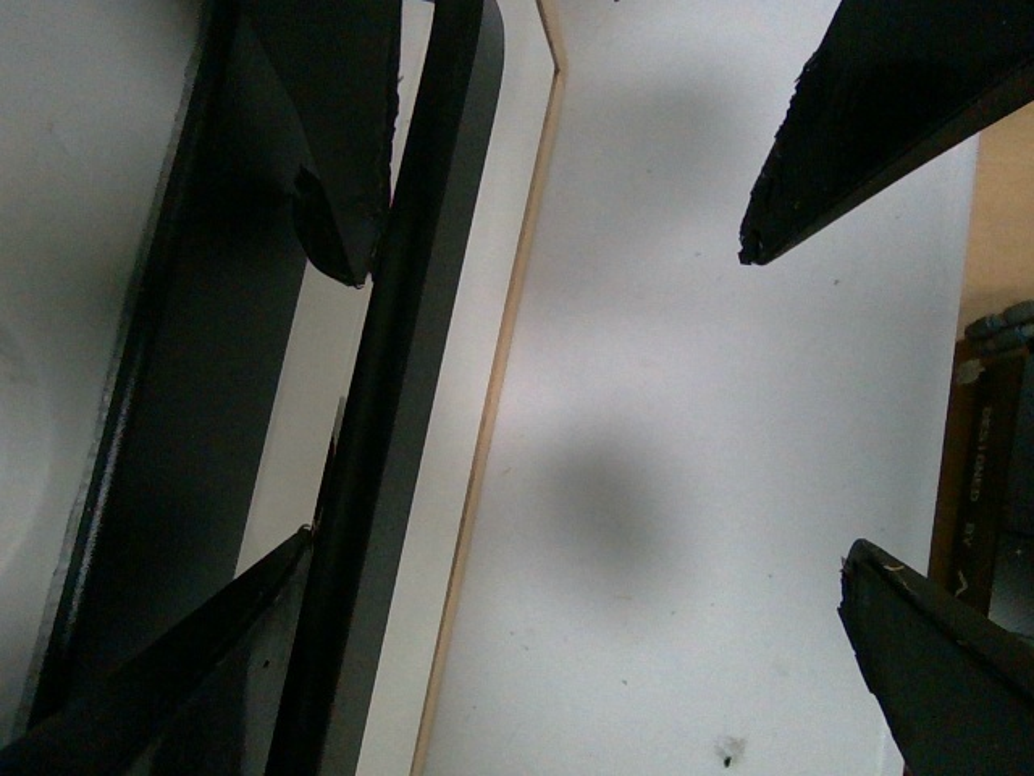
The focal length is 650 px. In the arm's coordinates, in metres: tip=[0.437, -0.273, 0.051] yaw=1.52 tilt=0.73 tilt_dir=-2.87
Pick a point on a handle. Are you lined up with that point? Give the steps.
Handle: pixel (388, 404)
Going straight down, the gripper lands at: (640, 518)
Offset right in the picture: about -0.022 m
Offset up in the picture: about 0.017 m
Picture right, in the arm's axes = (cos(yaw), sin(yaw)) = (cos(1.52), sin(1.52)) = (0.051, 0.999)
Picture up, in the arm's axes = (-sin(yaw), cos(yaw)) = (-0.999, 0.051)
Move = offset right * picture right + offset up * picture up = -0.022 * (0.051, 0.999) + 0.017 * (-0.999, 0.051) = (-0.018, -0.021) m
Target = tip + move = (0.437, -0.273) + (-0.018, -0.021) = (0.419, -0.294) m
Distance to move = sqrt((-0.018)^2 + (-0.021)^2) = 0.028 m
Lined up (within 0.02 m)? 0.028 >= 0.02, so no
